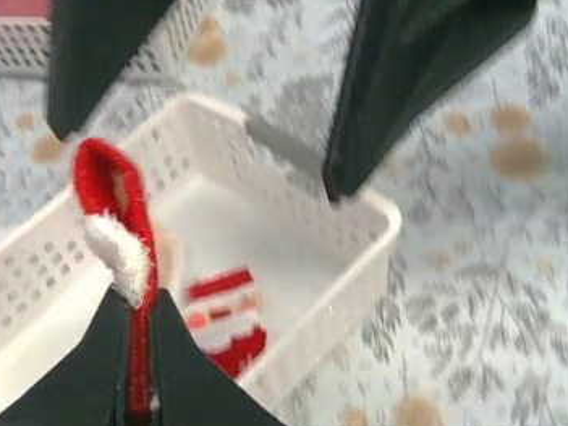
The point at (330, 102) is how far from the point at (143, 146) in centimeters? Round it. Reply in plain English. The real-world distance between the point at (143, 146) and the point at (330, 102) is approximately 18 cm.
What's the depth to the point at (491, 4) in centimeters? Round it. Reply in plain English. The point at (491, 4) is at a depth of 19 cm.
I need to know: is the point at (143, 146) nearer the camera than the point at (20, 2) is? Yes.
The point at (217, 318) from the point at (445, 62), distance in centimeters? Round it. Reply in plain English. Straight-line distance, the point at (217, 318) to the point at (445, 62): 35 cm.
